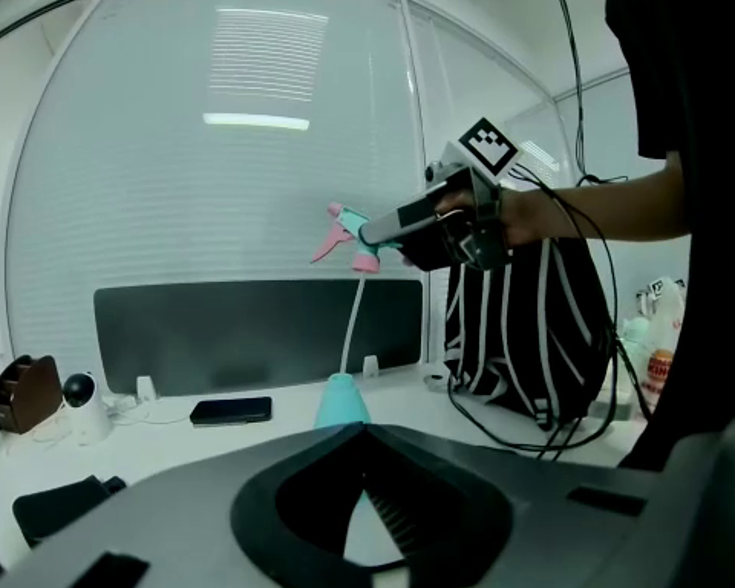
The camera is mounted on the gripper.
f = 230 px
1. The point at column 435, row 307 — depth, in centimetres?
69.9 centimetres.
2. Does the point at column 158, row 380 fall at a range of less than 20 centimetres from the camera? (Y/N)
N.
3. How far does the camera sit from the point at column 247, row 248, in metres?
0.509 metres.
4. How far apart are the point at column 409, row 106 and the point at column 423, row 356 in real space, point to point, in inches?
33.3 inches.
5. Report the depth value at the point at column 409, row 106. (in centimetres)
68.8 centimetres.
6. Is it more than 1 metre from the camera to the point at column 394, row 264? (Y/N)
N.
